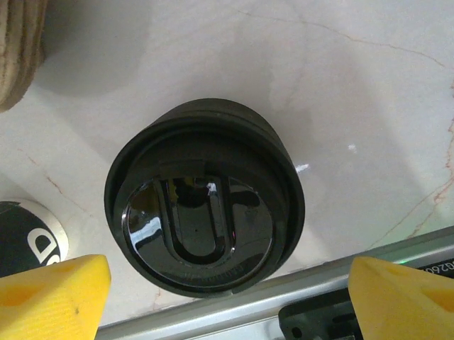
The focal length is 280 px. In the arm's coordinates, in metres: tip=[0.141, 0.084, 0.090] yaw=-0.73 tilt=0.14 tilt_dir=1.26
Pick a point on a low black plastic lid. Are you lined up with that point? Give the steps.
Low black plastic lid: at (205, 197)
Where the gripper would land: (232, 237)
Offset right in the image ≈ -0.010 m
Offset up in the image ≈ 0.018 m
Image right, in the arm's axes = (cos(yaw), sin(yaw)) = (cos(-0.73), sin(-0.73)) = (0.745, -0.667)
Image up, in the arm's axes = (-sin(yaw), cos(yaw)) = (0.667, 0.745)
Move = offset right · image right + offset up · image up = -0.010 · (0.745, -0.667) + 0.018 · (0.667, 0.745) = (0.005, 0.020) m
Target = tip + move = (0.141, 0.084) + (0.005, 0.020) = (0.146, 0.104) m
Distance to move = √(0.005² + 0.020²) = 0.021 m
Lined up (within 0.02 m)? 0.021 ≥ 0.02, so no
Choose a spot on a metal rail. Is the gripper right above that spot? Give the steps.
Metal rail: at (319, 282)
Where the gripper would land: (232, 237)
Offset right in the image ≈ 0.058 m
Offset up in the image ≈ -0.073 m
Image right, in the arm's axes = (cos(yaw), sin(yaw)) = (cos(-0.73), sin(-0.73)) = (0.745, -0.667)
Image up, in the arm's axes = (-sin(yaw), cos(yaw)) = (0.667, 0.745)
Move = offset right · image right + offset up · image up = 0.058 · (0.745, -0.667) + (-0.073) · (0.667, 0.745) = (-0.005, -0.093) m
Target = tip + move = (0.141, 0.084) + (-0.005, -0.093) = (0.136, -0.009) m
Distance to move = √((-0.005)² + (-0.093)²) = 0.093 m
Lined up (within 0.02 m)? 0.093 ≥ 0.02, so no
